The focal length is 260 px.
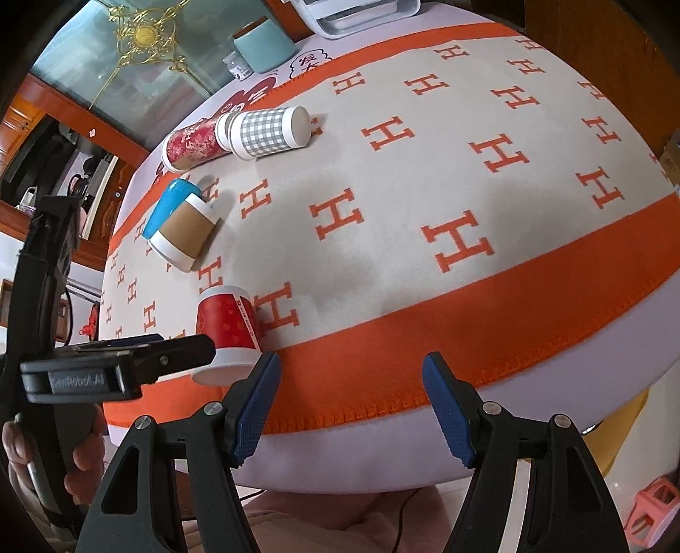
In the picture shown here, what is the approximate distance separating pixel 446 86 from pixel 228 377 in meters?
0.390

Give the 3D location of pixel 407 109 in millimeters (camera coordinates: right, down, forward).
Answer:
(63, -207, 239)

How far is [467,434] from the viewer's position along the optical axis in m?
0.066

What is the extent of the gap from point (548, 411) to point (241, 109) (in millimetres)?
626

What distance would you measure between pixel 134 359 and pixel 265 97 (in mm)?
475

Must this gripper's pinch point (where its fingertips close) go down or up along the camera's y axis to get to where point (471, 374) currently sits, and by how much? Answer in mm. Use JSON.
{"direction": "down", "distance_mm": 22}

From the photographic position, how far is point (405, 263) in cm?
20.2

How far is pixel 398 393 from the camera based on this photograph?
0.594 ft

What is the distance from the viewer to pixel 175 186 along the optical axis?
0.288 metres

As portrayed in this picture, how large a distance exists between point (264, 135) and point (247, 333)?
8.46 inches

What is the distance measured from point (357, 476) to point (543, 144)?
0.351 metres

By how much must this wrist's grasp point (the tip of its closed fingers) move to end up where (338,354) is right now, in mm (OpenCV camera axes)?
(-12, 14, 75)

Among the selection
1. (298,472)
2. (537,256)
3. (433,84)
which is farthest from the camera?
(433,84)

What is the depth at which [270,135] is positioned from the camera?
24.3 cm

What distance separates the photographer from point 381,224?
21.7 cm

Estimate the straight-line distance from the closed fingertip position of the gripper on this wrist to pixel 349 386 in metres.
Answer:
0.076

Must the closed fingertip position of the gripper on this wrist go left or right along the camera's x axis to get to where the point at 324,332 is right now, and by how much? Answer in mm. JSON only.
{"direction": "left", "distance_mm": 24}

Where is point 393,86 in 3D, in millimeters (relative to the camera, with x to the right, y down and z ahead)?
(54, -265, 257)

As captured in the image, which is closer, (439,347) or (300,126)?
(439,347)

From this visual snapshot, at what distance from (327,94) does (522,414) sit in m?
0.433

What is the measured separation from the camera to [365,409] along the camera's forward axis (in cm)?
18.6

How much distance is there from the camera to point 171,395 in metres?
0.270

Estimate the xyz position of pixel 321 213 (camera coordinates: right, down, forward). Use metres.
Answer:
(-0.029, -0.076, 0.243)

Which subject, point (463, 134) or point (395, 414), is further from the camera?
point (463, 134)

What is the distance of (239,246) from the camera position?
0.274 meters

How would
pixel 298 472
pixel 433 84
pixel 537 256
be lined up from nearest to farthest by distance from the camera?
pixel 537 256 → pixel 298 472 → pixel 433 84

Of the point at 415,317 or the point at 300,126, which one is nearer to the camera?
the point at 415,317
